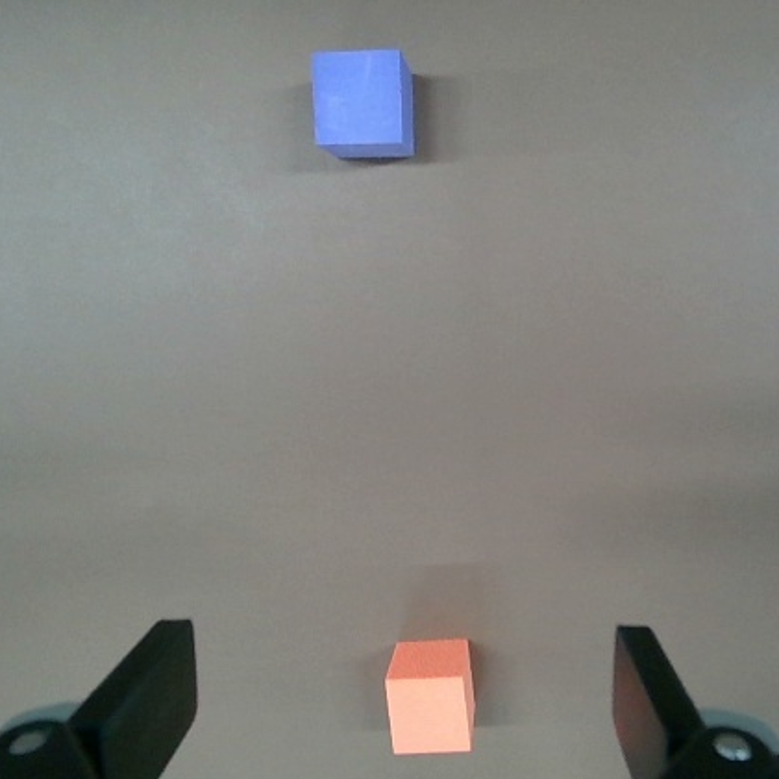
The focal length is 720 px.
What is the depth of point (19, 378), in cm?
58.2
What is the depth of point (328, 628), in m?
0.60
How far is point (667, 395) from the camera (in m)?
0.55
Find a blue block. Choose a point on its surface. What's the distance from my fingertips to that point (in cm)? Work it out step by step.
Where the fingertips would meet: pixel (410, 639), depth ≈ 16.4 cm
Blue block: pixel (361, 87), depth ≈ 47.3 cm
Ahead = object depth - fingertip depth = 47.3 - 16.4 = 30.9 cm
Right of the fingertips ≈ -5.3 cm
Down from the fingertips ≈ -25.2 cm
Distance = sqrt(ahead^2 + right^2 + down^2) = sqrt(30.9^2 + (-5.3)^2 + (-25.2)^2) = 40.2 cm
